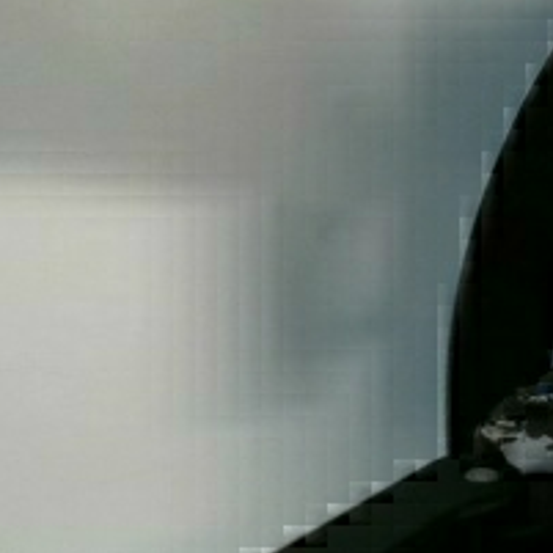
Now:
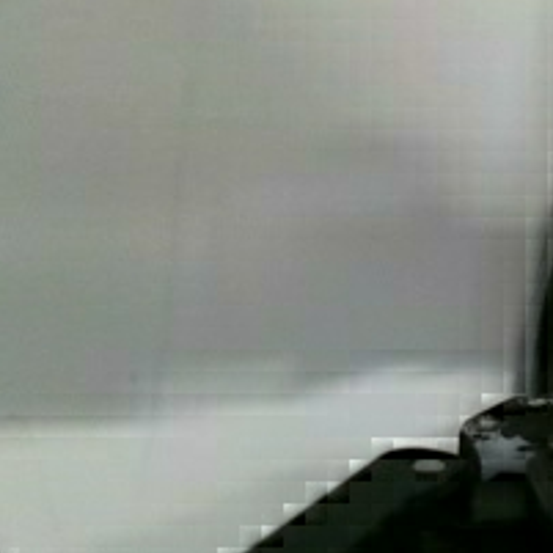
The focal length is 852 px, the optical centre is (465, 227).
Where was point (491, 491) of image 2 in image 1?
on the gripper
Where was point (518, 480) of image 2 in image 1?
on the gripper
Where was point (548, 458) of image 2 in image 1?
on the gripper
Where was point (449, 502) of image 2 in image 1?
on the gripper
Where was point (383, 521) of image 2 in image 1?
on the gripper
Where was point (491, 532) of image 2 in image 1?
on the gripper
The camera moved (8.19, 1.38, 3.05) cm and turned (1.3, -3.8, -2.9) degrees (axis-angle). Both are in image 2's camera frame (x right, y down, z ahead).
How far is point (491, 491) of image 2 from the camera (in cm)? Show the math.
In image 1: it moves with the camera, so can't triangulate
Depth ≈ 11.2 cm
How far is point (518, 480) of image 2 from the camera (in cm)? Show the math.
In image 1: it moves with the camera, so can't triangulate
Depth ≈ 10.8 cm
